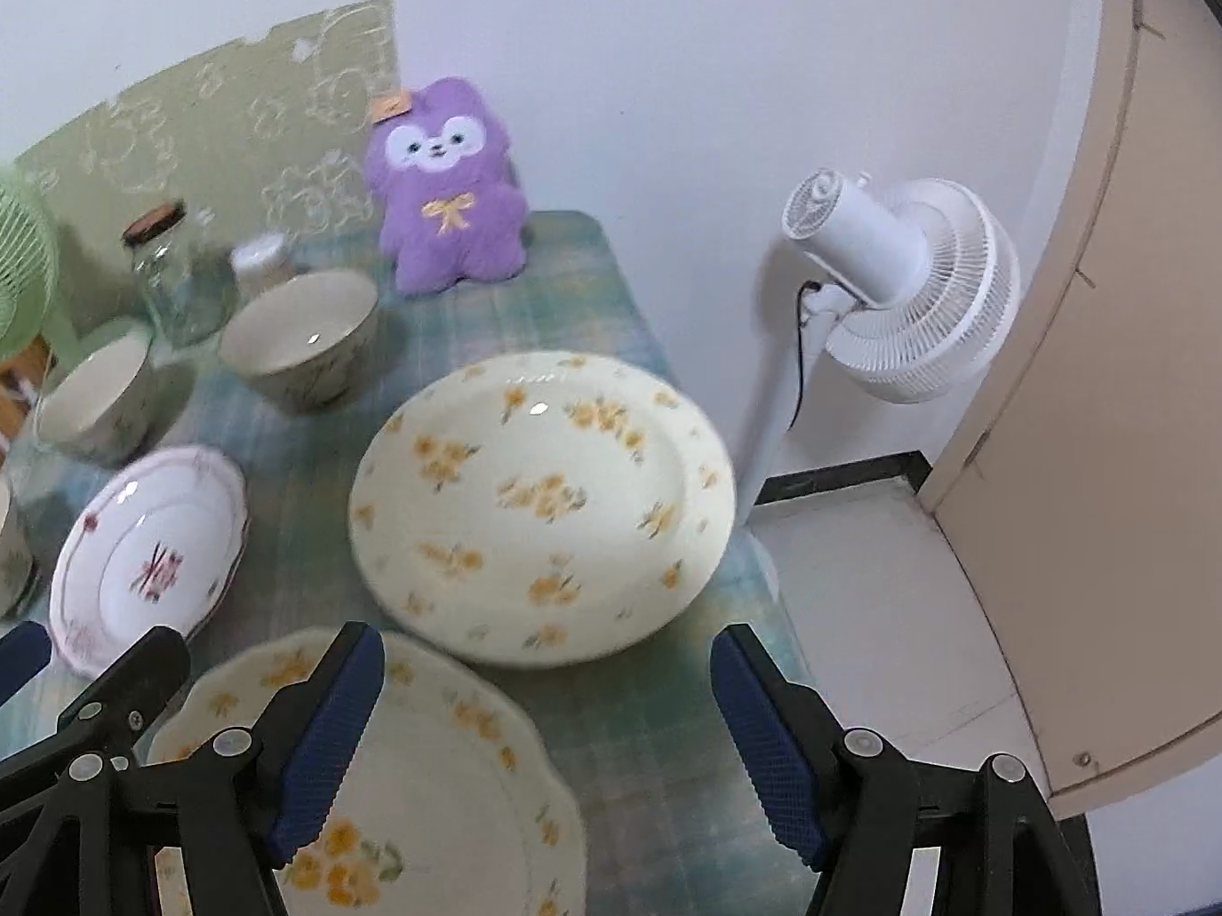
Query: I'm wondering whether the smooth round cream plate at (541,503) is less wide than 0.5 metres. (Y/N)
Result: Y
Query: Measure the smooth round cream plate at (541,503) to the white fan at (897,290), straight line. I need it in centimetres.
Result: 46.7 centimetres
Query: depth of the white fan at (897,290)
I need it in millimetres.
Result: 472 millimetres
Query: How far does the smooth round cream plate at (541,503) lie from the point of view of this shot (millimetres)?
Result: 311 millimetres
